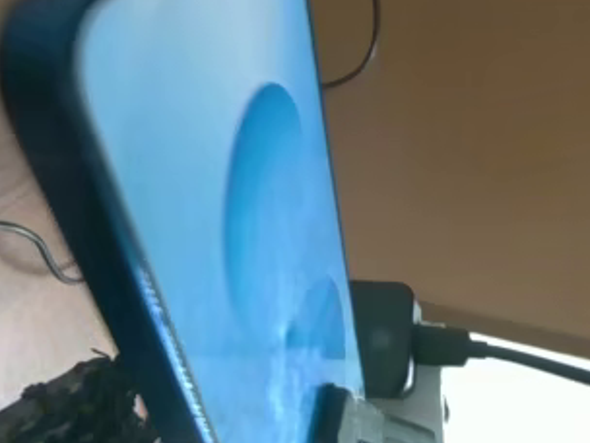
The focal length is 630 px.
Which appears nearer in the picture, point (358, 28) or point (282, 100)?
point (282, 100)

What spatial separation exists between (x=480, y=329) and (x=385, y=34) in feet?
1.478

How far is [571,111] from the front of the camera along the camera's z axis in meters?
0.720

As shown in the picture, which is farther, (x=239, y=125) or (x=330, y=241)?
(x=330, y=241)

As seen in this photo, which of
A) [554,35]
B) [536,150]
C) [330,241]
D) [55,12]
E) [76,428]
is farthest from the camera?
[536,150]

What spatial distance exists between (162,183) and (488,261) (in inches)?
33.25

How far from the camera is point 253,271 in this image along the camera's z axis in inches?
3.81

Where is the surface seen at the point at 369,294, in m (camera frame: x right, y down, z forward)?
(0.030, 0.028, 0.250)

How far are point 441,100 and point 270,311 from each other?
715 mm

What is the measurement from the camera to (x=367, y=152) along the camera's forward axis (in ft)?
2.787

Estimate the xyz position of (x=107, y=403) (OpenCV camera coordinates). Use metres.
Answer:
(-0.028, 0.027, 0.103)

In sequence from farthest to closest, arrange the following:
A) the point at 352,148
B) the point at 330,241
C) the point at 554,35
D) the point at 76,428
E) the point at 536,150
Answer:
the point at 352,148 → the point at 536,150 → the point at 554,35 → the point at 330,241 → the point at 76,428

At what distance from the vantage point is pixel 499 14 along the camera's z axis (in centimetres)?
69.9

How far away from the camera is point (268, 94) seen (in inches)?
3.90

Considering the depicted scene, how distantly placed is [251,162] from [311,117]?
3.5cm

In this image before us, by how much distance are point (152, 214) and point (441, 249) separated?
842 mm

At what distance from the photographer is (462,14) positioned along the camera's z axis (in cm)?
71.6

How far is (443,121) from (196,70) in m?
0.749

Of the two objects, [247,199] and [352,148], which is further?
[352,148]

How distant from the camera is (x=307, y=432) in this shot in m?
0.135

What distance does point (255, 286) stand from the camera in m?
0.098

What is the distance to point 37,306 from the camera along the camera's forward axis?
1.524ft

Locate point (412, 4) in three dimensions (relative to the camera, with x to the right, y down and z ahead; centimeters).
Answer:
(14.2, -26.1, 73.3)
